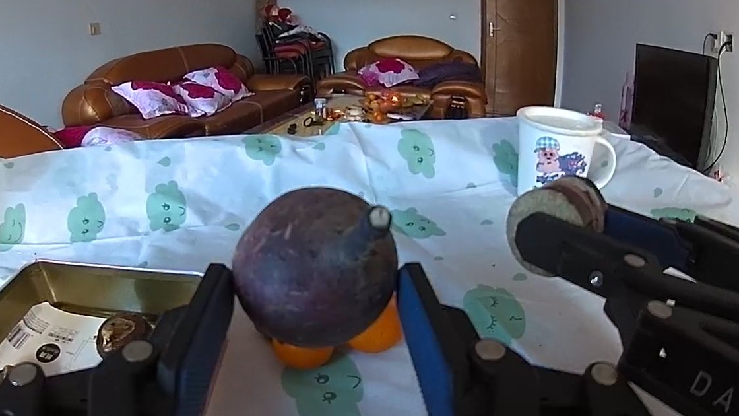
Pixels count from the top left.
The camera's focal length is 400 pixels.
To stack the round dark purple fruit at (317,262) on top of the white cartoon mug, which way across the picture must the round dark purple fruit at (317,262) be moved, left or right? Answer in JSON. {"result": "right"}
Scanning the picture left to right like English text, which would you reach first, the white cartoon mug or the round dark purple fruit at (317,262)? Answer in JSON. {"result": "the round dark purple fruit"}
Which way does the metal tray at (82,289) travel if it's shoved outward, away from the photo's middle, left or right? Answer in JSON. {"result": "left"}
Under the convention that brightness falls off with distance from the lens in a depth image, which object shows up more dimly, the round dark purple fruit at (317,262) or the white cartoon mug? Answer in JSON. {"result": "the white cartoon mug"}
